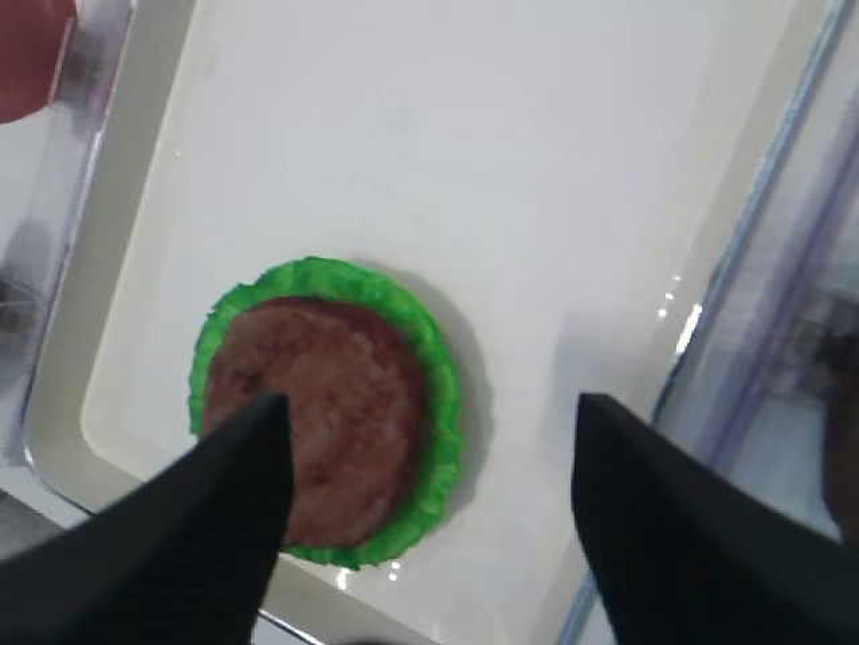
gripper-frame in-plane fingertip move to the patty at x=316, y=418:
left 3.9 centimeters, down 5.2 centimeters
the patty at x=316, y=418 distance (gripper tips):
11.1 centimeters
